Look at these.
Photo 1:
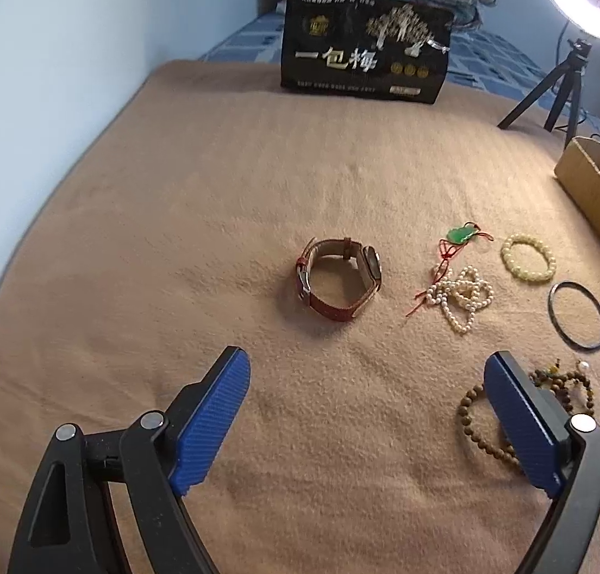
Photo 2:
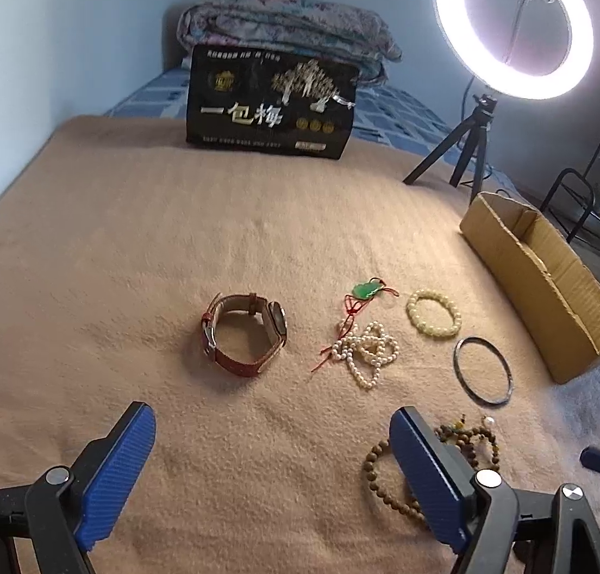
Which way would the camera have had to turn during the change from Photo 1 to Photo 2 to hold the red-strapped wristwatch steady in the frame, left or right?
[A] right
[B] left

B

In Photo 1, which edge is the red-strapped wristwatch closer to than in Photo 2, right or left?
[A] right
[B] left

A

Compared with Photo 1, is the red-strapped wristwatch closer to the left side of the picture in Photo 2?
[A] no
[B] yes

B

